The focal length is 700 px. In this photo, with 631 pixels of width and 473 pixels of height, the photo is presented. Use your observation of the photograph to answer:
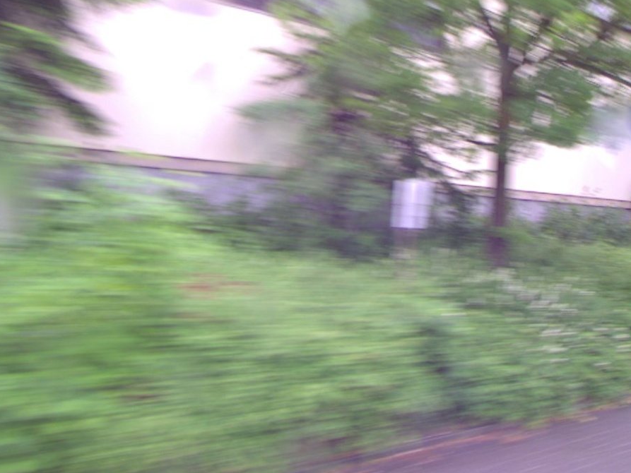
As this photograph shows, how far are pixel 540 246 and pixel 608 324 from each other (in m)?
3.81

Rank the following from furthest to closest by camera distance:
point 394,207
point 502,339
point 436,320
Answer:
point 394,207 > point 502,339 > point 436,320

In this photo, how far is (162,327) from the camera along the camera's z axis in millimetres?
4249

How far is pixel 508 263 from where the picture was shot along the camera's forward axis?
8.32 m

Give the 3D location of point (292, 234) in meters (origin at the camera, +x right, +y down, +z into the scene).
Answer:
(-0.28, -0.03, 8.60)

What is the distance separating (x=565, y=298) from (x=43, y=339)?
184 inches

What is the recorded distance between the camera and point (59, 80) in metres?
7.61

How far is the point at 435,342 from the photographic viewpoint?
17.0 ft

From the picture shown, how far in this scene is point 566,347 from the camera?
6142mm

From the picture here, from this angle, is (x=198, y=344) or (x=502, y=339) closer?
(x=198, y=344)

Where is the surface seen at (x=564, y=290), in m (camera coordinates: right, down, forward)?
(2.55, 0.53, 7.04)

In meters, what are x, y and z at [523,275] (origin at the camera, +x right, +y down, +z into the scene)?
(2.26, 0.41, 7.49)

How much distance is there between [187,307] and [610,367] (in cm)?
425

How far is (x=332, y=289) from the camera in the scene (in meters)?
5.30

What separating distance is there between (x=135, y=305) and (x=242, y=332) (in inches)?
27.9

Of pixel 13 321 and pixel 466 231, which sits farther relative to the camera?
pixel 466 231

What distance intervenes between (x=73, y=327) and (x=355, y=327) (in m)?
1.92

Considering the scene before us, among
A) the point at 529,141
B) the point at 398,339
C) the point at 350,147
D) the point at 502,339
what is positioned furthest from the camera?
the point at 350,147

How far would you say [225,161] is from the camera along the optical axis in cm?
1058

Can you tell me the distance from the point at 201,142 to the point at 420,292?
5.80 metres

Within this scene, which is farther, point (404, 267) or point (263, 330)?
point (404, 267)

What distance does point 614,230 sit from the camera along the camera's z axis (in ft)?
41.9

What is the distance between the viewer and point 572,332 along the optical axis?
20.6 ft
